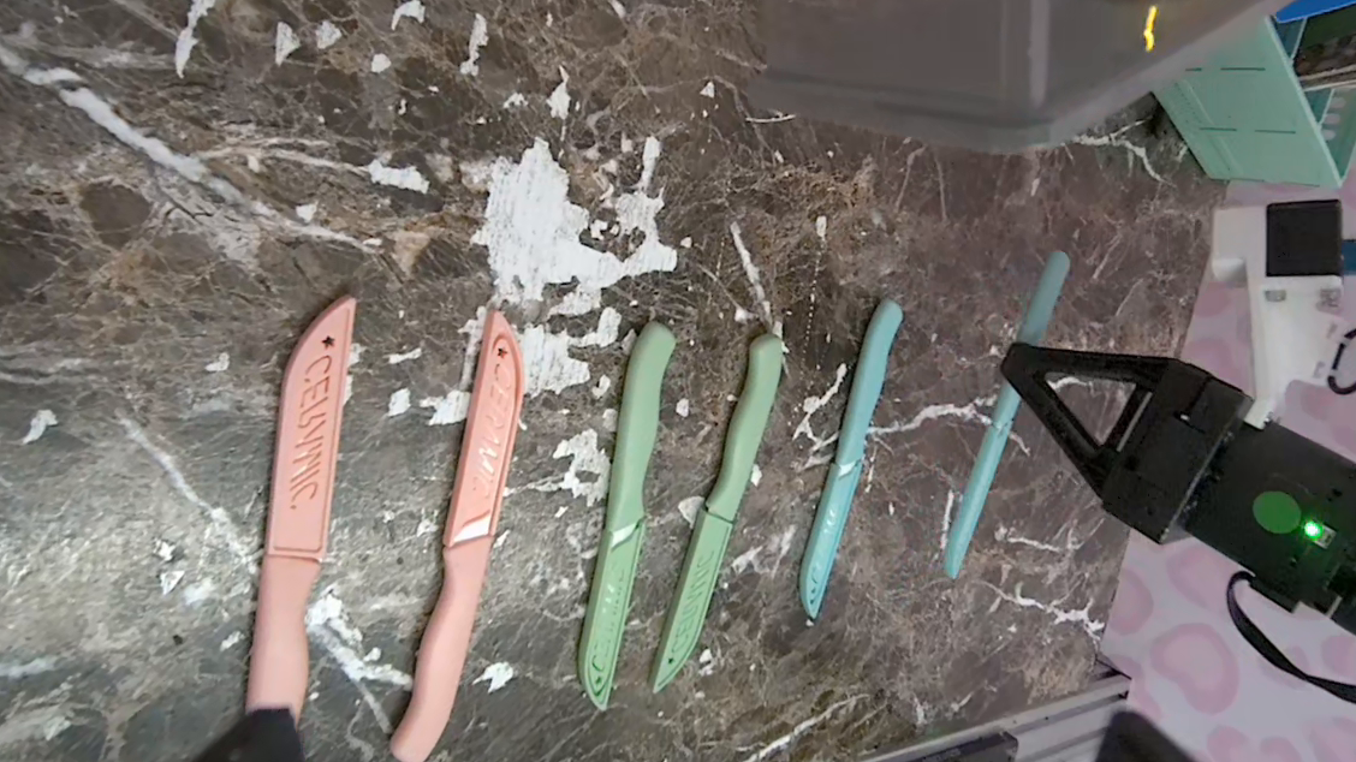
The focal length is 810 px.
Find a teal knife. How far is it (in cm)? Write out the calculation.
Position in the image: (882, 327)
Opposite edges: (806, 612), (890, 301)
Size in pixels = √((890 − 806)² + (612 − 301)²) = 322 px
True size ≈ 16.9 cm
Distance from the camera = focal length × true size ÷ size in pixels = 810 × 16.9 ÷ 322 = 42.5 cm
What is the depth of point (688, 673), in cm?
40.9
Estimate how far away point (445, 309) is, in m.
0.296
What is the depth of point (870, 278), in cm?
43.4
